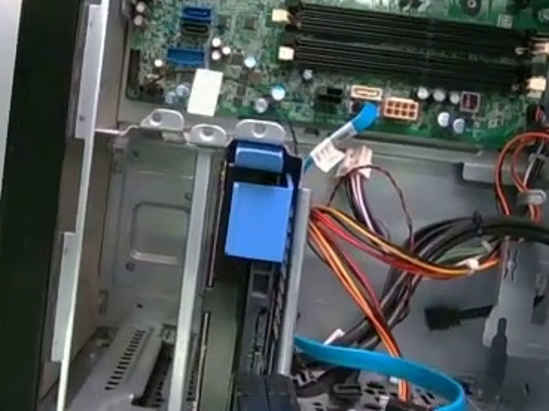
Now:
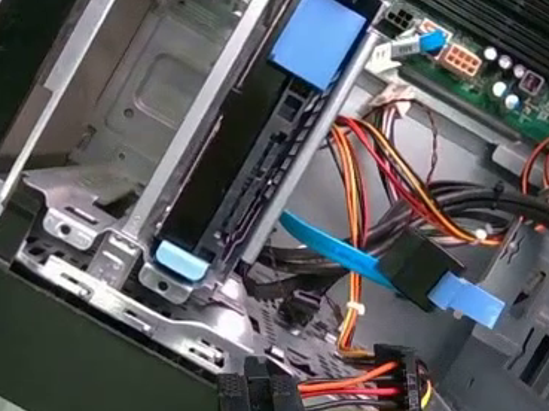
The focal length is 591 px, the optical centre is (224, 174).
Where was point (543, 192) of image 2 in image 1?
[520, 197]
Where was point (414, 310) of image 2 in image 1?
[451, 334]
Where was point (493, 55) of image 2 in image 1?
[426, 94]
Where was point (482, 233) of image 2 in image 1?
[475, 261]
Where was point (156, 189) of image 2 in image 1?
[178, 395]
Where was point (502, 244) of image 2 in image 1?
[500, 265]
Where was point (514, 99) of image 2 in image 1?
[460, 121]
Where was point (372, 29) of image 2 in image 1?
[302, 184]
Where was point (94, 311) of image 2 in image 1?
out of view
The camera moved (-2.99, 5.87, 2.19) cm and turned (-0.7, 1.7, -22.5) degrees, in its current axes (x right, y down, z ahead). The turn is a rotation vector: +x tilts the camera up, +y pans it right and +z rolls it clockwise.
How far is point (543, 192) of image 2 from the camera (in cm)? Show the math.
Match in image 1: (520, 197)
Lens distortion: small
With the camera's turn undone = (520, 197) rotated by (0.7, -1.7, 22.5) degrees = (469, 296)
Shift in y = 296 - 192 = 104 px
Pixels from centre = 296 - 174 = 122 px
Depth = (focal length * move down - pixels from centre * move ahead) / shift = (591 * 5.87 - 122 * 2.19) / 104 = (3469.17 - 267.18) / 104 = 3201.99 / 104 = 30.8 cm
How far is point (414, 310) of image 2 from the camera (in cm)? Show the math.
Match in image 1: (451, 334)
Lens distortion: small
With the camera's turn undone = (451, 334) rotated by (0.7, -1.7, 22.5) degrees = (355, 395)
Shift in y = 395 - 310 = 85 px
Pixels from centre = 395 - 174 = 221 px
Depth = (focal length * move down - pixels from centre * move ahead) / shift = (591 * 5.87 - 221 * 2.19) / 85 = (3469.17 - 483.99) / 85 = 2985.18 / 85 = 35.1 cm
